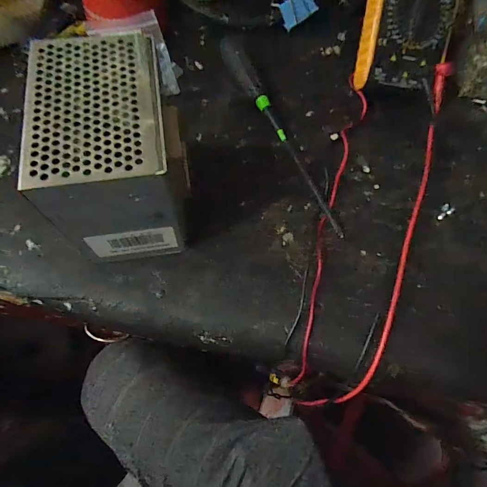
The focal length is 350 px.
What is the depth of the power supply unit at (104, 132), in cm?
24.3
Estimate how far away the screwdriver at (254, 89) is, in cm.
32.1
